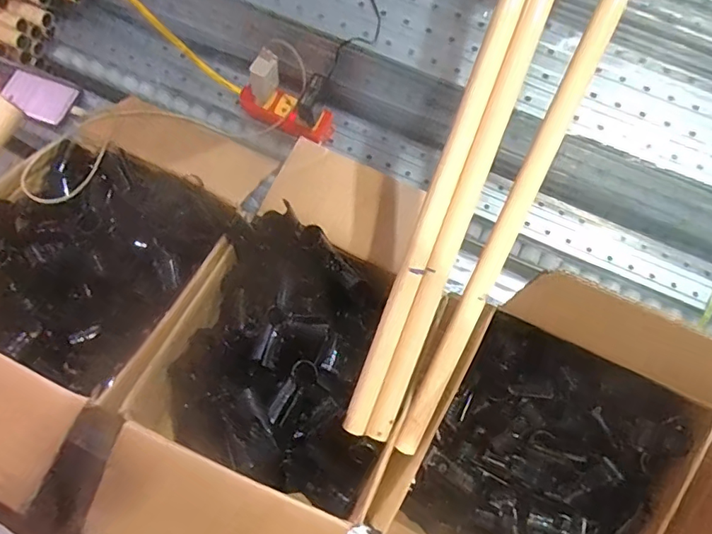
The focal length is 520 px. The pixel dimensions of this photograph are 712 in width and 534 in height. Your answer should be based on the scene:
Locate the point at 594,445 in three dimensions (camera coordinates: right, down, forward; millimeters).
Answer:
(285, 214, 617)

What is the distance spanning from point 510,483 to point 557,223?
42.3cm

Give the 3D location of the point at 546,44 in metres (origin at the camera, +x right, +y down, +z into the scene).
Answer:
(0.270, -0.315, 0.742)

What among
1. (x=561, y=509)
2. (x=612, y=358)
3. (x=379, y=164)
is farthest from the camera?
(x=379, y=164)

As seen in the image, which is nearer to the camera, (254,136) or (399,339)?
(399,339)

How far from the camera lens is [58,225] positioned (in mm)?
674

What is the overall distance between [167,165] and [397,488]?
0.517 metres

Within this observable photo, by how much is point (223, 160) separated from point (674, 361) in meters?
0.615

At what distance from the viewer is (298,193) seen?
716 millimetres

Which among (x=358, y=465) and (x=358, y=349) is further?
(x=358, y=349)

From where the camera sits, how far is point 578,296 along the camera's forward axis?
55.8cm

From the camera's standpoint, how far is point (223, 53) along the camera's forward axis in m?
0.875

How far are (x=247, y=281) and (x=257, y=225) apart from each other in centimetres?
7.4

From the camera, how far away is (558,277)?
0.562 meters

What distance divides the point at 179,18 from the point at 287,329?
55.6cm

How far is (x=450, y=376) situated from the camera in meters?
0.596

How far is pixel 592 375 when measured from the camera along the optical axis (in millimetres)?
614

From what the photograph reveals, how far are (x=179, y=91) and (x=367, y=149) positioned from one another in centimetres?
35.6

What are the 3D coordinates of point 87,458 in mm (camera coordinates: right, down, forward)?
(-382, 273, 731)

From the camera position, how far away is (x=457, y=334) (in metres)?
0.586

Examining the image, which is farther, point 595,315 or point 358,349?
point 358,349

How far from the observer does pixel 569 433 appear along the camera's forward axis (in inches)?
24.71

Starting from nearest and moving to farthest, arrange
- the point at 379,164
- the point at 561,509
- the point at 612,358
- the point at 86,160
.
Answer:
1. the point at 612,358
2. the point at 561,509
3. the point at 86,160
4. the point at 379,164
